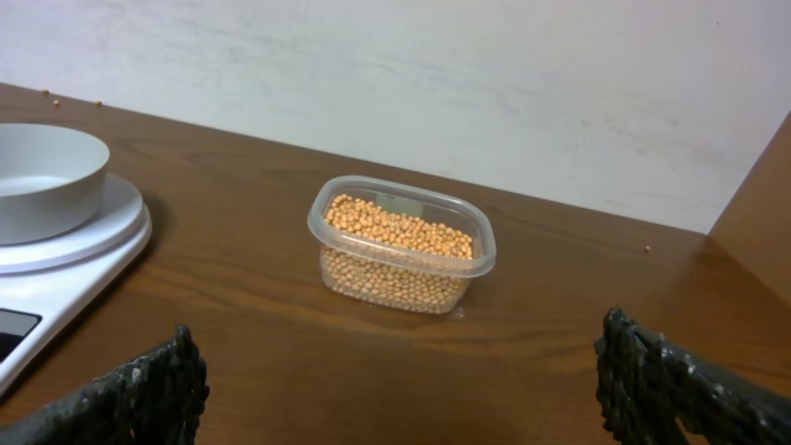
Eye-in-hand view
Prompt: Is the bowl at [53, 156] neither right of the centre nor in the exact middle of the photo?
Response: Yes.

Prompt: Which side edge of the image, left or right, would the bowl at [53, 156] reach first if pushed sideways along the shortest route out?
Response: Left.

Prompt: Would the white scale at [62, 267] appear on the left or right if this photo were shown unmirrored?
Response: Left.

